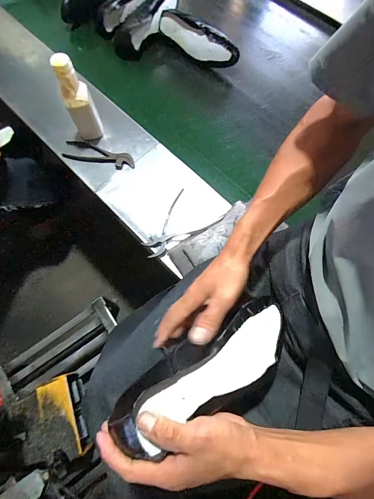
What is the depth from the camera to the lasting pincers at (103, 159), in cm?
73.2
